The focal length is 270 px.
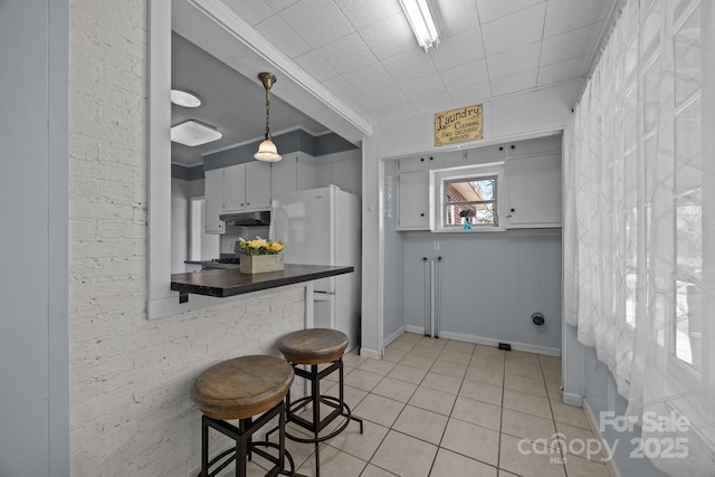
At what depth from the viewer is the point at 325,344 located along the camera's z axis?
1.67 meters

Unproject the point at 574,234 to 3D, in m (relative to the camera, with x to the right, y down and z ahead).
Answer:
(1.67, -0.03, 2.09)

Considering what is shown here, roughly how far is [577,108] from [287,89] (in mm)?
2282

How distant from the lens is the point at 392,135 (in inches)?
118

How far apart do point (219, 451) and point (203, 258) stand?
416cm

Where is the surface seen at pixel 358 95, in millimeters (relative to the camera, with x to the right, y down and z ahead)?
(5, -1324, 2521)

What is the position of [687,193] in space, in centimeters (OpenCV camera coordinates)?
(91, -12, 75)

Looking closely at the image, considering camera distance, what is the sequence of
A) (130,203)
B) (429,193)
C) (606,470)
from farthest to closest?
(429,193) > (606,470) > (130,203)

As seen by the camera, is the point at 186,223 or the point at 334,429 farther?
the point at 186,223

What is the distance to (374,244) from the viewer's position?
119 inches

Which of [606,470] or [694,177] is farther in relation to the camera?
[606,470]

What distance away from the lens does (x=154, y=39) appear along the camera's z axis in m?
1.23

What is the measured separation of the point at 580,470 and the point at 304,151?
3.79 meters

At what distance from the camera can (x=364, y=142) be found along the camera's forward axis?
10.2 feet

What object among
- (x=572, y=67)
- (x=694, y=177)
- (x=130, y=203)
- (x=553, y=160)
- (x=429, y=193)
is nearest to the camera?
(x=694, y=177)

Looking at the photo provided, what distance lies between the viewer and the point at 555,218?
2.78 metres

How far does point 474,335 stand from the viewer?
11.0 feet

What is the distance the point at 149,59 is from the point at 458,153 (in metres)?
3.01

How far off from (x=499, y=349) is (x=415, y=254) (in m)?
1.49

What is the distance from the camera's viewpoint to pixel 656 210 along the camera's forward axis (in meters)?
0.85

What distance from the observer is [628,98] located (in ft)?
3.92

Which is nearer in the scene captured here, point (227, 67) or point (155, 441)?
point (155, 441)

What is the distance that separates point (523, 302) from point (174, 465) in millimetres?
3318
